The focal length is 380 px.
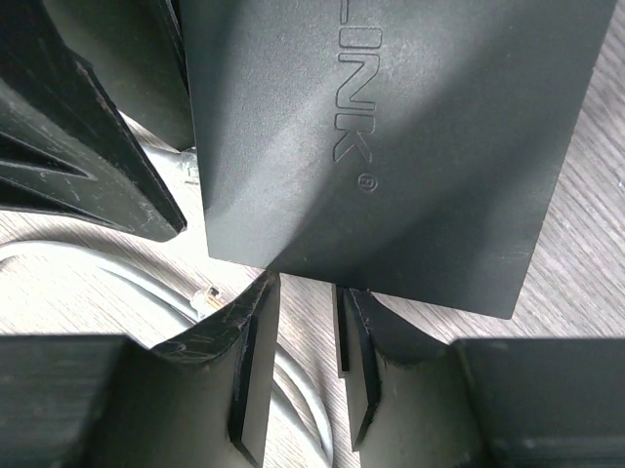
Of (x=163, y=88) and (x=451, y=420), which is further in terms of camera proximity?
(x=163, y=88)

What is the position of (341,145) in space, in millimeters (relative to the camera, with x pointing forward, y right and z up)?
(102, 7, 23)

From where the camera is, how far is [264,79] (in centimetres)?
10.1

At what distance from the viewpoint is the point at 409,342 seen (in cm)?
7.8

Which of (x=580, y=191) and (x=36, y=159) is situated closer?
(x=36, y=159)

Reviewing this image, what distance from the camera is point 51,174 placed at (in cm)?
9.0

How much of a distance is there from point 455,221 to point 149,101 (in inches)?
3.97

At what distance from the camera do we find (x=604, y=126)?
0.337 ft

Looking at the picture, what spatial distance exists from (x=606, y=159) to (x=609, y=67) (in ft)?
0.080

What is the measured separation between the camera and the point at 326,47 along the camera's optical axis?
9.2 centimetres

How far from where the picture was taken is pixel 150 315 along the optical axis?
20.2cm

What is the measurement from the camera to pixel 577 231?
0.382 feet

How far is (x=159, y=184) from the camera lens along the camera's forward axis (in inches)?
4.04

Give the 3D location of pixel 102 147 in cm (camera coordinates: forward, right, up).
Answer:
(7.9, -4.4, 1.8)

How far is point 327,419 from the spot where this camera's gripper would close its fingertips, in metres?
0.080

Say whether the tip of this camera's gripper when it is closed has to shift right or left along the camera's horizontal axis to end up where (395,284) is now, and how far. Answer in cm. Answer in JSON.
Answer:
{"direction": "right", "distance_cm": 2.7}

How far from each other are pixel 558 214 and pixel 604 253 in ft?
0.062

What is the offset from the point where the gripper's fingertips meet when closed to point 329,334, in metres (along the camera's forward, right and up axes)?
(0.018, 0.010, -0.026)

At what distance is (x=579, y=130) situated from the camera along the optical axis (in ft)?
0.344

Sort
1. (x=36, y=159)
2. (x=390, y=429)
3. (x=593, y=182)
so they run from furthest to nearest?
(x=593, y=182)
(x=36, y=159)
(x=390, y=429)

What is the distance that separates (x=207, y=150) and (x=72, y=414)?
0.316ft

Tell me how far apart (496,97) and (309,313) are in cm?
11.2

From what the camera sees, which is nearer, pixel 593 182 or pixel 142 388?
pixel 142 388

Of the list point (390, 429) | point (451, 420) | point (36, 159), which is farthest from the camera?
point (36, 159)

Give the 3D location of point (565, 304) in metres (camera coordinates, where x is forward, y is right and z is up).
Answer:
(0.127, 0.085, -0.024)

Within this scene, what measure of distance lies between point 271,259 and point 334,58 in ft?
0.212

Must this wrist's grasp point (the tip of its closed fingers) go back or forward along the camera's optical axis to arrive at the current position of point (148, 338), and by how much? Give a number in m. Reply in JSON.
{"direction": "forward", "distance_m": 0.063}
